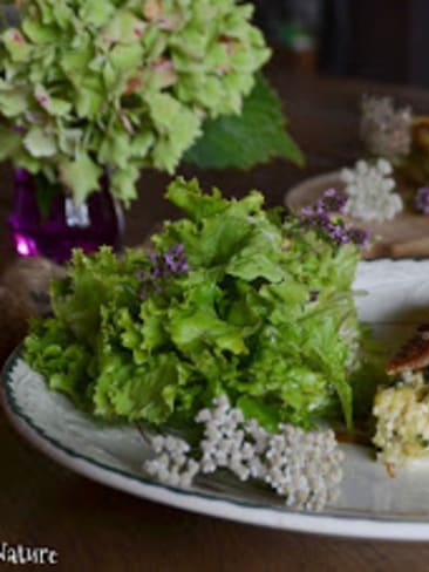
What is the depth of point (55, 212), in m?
0.786
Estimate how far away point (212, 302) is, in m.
0.576
